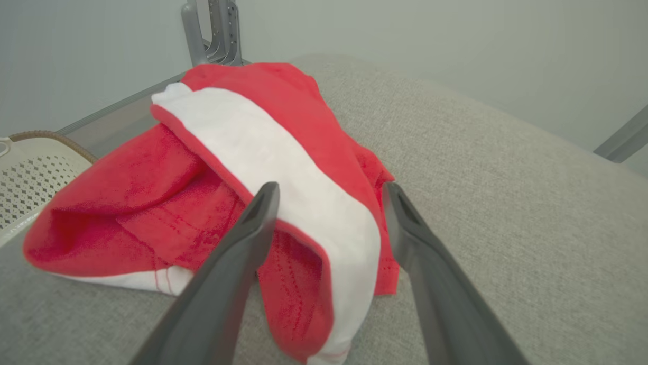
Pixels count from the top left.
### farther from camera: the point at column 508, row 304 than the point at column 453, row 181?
nope

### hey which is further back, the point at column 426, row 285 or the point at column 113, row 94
the point at column 113, row 94

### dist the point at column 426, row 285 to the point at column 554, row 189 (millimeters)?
220 millimeters

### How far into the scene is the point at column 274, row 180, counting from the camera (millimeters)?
114 millimeters

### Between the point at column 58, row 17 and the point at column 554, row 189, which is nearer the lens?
the point at column 554, row 189

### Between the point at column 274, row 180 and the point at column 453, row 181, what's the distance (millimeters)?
148 millimeters

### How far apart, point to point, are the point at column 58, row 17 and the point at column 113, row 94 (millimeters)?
177 millimeters

